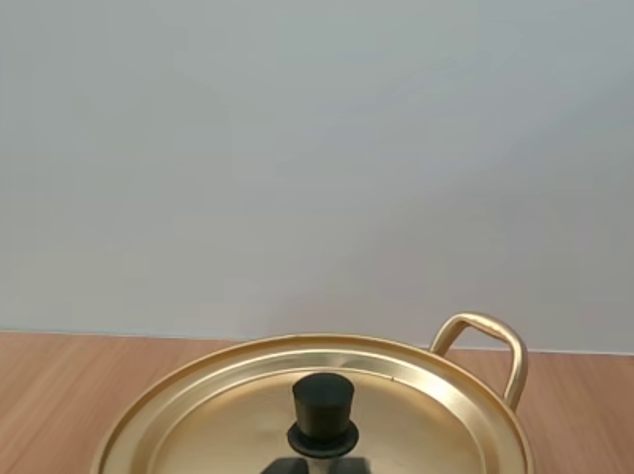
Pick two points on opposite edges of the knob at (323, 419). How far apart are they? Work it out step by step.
True span ≈ 3.2 cm
Edge pixels: (323, 373), (323, 458)
Span in pixels = 458 − 373 = 85 px
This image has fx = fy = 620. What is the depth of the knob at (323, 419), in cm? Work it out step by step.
Distance = focal length × true span / span in pixels = 620 × 3.2 / 85 = 23.3 cm
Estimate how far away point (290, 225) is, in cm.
40.0
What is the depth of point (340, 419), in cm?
22.9
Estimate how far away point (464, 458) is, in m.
0.252
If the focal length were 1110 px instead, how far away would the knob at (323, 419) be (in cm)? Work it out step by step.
Distance = focal length × true span / span in pixels = 1110 × 3.2 / 85 = 41.8 cm
